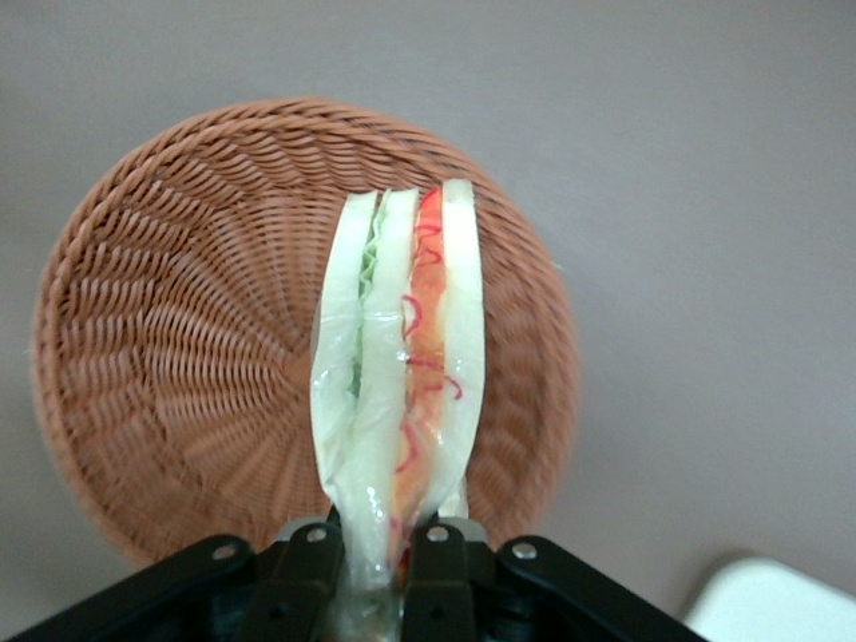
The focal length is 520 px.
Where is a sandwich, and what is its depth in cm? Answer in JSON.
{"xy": [399, 375], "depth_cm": 14.1}
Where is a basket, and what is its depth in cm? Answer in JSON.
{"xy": [174, 363], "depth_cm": 31.7}
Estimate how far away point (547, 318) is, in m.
0.262
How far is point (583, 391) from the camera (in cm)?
32.8
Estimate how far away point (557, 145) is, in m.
0.307
